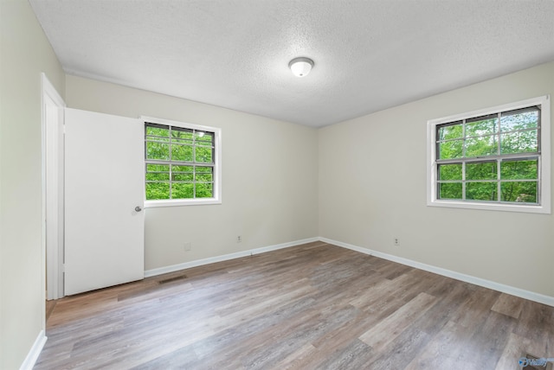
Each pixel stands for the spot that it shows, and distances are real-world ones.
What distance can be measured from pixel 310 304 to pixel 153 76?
3.23 meters

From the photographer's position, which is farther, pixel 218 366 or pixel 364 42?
pixel 364 42

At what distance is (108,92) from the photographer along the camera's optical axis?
288 cm

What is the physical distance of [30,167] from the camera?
1.62 metres

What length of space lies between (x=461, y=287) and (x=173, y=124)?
14.8 feet

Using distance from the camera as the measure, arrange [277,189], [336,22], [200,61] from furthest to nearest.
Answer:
[277,189]
[200,61]
[336,22]

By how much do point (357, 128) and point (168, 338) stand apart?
4236 millimetres

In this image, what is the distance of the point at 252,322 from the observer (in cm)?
205

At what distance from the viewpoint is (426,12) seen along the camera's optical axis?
5.59 ft

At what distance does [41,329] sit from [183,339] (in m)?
1.12

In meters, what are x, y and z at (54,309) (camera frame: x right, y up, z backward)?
(-2.27, -1.27, -2.26)

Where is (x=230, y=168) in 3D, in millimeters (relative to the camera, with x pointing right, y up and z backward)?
(-809, 295, -3873)

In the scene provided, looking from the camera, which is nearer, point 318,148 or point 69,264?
point 69,264

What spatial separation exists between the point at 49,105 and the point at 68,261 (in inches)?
68.0

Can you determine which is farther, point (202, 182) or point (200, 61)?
point (202, 182)

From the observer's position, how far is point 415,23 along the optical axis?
5.98 ft

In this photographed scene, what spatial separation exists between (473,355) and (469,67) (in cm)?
282

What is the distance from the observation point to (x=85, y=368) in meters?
1.52

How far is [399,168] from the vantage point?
3.68 meters

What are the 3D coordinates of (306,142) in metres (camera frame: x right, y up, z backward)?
(0.67, 0.96, -4.97)

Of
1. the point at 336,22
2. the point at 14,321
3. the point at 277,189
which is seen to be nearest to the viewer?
the point at 14,321

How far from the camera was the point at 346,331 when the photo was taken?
193 cm

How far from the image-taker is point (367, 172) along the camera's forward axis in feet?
13.6
